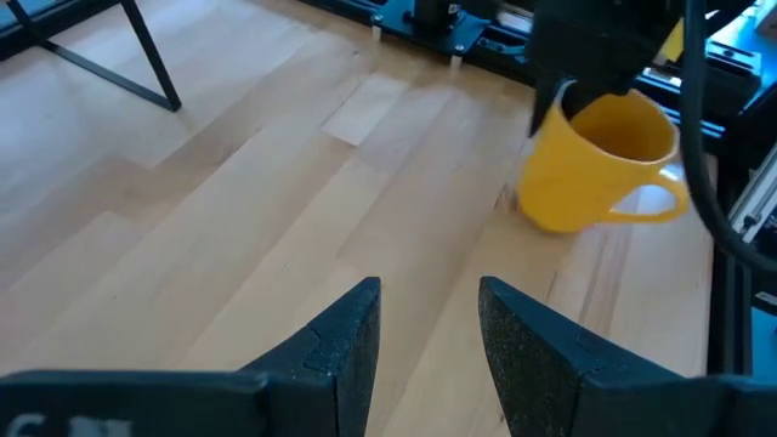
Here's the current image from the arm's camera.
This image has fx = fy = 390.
Gripper's leading side when heading for the handle at [662, 180], camera view: left or right?
Options: left | right
right
From the point of view of a person staring straight into this camera, is the yellow mug at [602, 155] toward their left or right?
Options: right | left
left
With a left-right mirroring error, which side of the gripper would the yellow mug at [602, 155] show up on in the camera image, left or right?
Options: left | right
left
Of two statements, 'the handle at [662, 180] is left of the centre' and 'the handle at [662, 180] is right of the centre', which is false, the second or the first?
Options: the second | the first
the first
